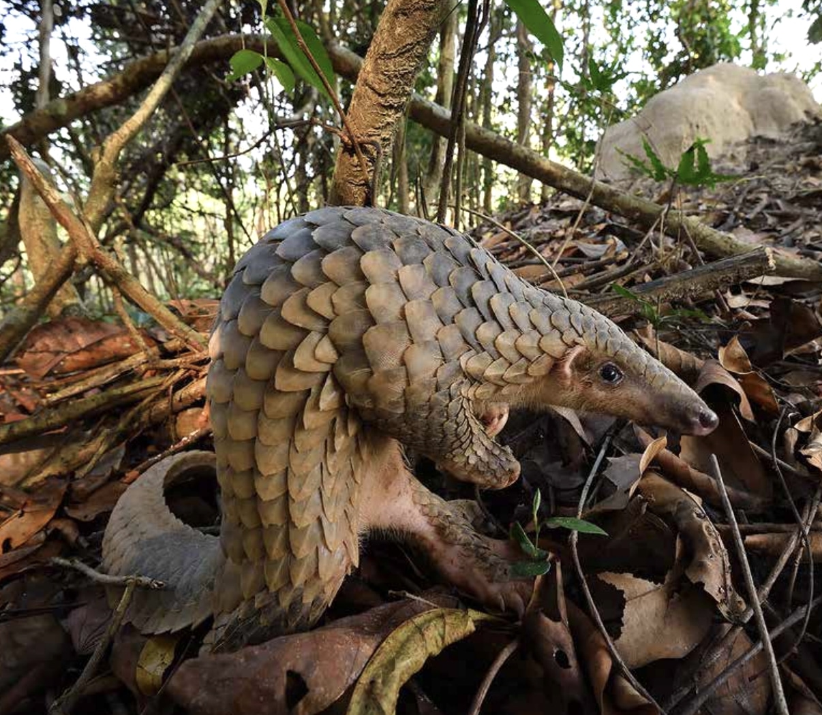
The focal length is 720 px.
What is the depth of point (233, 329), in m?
0.572
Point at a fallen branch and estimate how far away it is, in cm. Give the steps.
Pixel: (99, 252)
Edge pixels: (6, 138), (195, 348)
Size in pixels = √((195 - 6)² + (348 - 138)²) = 283 px
Physical size ≈ 34.3 cm
Depth = focal length × physical size / size in pixels = 720 × 34.3 / 283 = 87.3 cm
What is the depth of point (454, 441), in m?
0.614
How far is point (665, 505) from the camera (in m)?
0.629
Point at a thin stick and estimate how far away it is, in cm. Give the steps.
Pixel: (587, 590)
Edge pixels: (604, 439), (661, 712)
Size in pixels = √((661 - 604)² + (712 - 439)²) = 279 px
Physical size ≈ 21.0 cm
Depth = focal length × physical size / size in pixels = 720 × 21.0 / 279 = 54.2 cm
